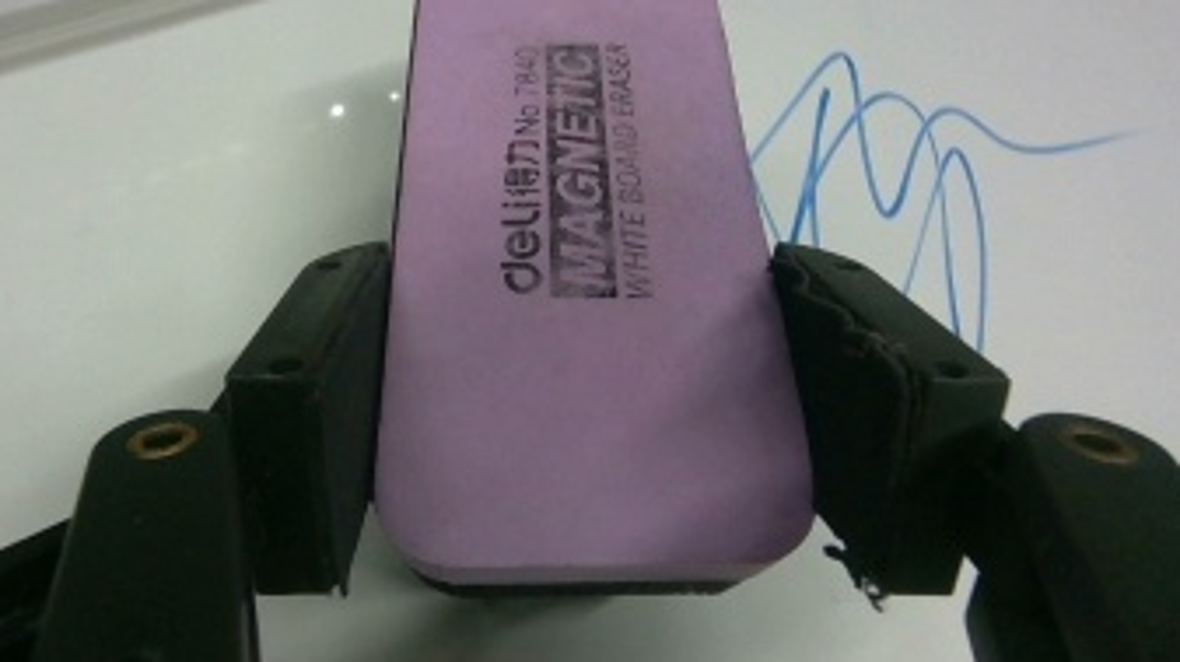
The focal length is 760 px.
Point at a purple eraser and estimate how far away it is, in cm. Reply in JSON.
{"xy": [593, 436], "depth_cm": 8.4}
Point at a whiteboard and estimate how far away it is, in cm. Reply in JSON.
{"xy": [47, 232], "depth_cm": 14.6}
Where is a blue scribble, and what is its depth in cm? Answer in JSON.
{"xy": [933, 159], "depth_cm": 18.5}
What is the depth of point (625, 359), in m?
0.09
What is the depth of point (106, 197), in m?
0.15
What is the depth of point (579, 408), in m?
0.09
